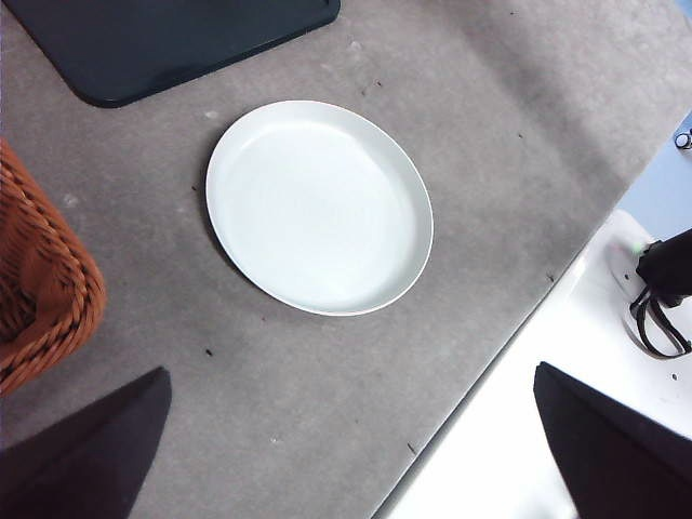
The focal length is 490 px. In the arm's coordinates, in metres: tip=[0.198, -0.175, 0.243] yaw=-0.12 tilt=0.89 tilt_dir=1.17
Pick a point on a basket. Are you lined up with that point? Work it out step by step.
Basket: at (43, 293)
Going straight down, the gripper lands at: (241, 463)
Gap right in the picture ~ -0.122 m
Gap up in the picture ~ 0.080 m
Picture right, in the arm's axes = (cos(yaw), sin(yaw)) = (cos(-0.12), sin(-0.12)) = (0.993, -0.120)
Picture up, in the arm's axes = (-sin(yaw), cos(yaw)) = (0.120, 0.993)
Move = gap right * picture right + gap up * picture up = -0.122 * (0.993, -0.120) + 0.080 * (0.120, 0.993) = (-0.112, 0.094) m
New position = tip + move = (0.198, -0.175) + (-0.112, 0.094) = (0.086, -0.081) m
Distance to move = sqrt((-0.112)**2 + 0.094**2) = 0.146 m
Lined up (within 0.02 m)? 0.146 >= 0.02, so no
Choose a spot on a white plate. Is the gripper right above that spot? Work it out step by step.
White plate: at (319, 207)
Going straight down, the gripper lands at: (241, 463)
Gap right in the picture ~ 0.040 m
Gap up in the picture ~ 0.192 m
Picture right, in the arm's axes = (cos(yaw), sin(yaw)) = (cos(-0.12), sin(-0.12)) = (0.993, -0.120)
Picture up, in the arm's axes = (-sin(yaw), cos(yaw)) = (0.120, 0.993)
Move = gap right * picture right + gap up * picture up = 0.040 * (0.993, -0.120) + 0.192 * (0.120, 0.993) = (0.063, 0.186) m
New position = tip + move = (0.198, -0.175) + (0.063, 0.186) = (0.261, 0.011) m
Distance to move = sqrt(0.063**2 + 0.186**2) = 0.196 m
Lined up (within 0.02 m)? 0.196 >= 0.02, so no
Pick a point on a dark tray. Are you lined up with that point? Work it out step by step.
Dark tray: at (163, 44)
Going straight down, the gripper lands at: (241, 463)
Gap right in the picture ~ -0.097 m
Gap up in the picture ~ 0.306 m
Picture right, in the arm's axes = (cos(yaw), sin(yaw)) = (cos(-0.12), sin(-0.12)) = (0.993, -0.120)
Picture up, in the arm's axes = (-sin(yaw), cos(yaw)) = (0.120, 0.993)
Move = gap right * picture right + gap up * picture up = -0.097 * (0.993, -0.120) + 0.306 * (0.120, 0.993) = (-0.060, 0.315) m
New position = tip + move = (0.198, -0.175) + (-0.060, 0.315) = (0.138, 0.140) m
Distance to move = sqrt((-0.060)**2 + 0.315**2) = 0.321 m
Lined up (within 0.02 m)? 0.321 >= 0.02, so no
